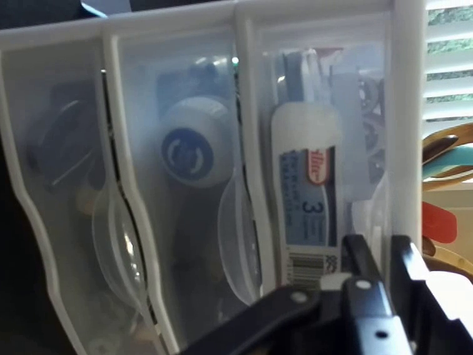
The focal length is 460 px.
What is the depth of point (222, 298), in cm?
20.5
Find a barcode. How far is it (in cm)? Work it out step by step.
Position in the image: (305, 268)
Opposite edges: (289, 270), (324, 272)
Apparent size = sqrt((324 - 289)^2 + (272 - 270)^2) = 35 px
Real size ≈ 1.3 cm
Distance from the camera = focal length * real size / apparent size = 460 * 1.3 / 35 = 17.1 cm
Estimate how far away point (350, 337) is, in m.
0.10
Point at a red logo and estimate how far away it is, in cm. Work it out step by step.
Position in the image: (316, 155)
Opposite edges: (318, 149), (318, 185)
Apparent size = 185 - 149 = 36 px
Real size ≈ 1.3 cm
Distance from the camera = focal length * real size / apparent size = 460 * 1.3 / 36 = 16.6 cm
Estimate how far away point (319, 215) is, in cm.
16.9
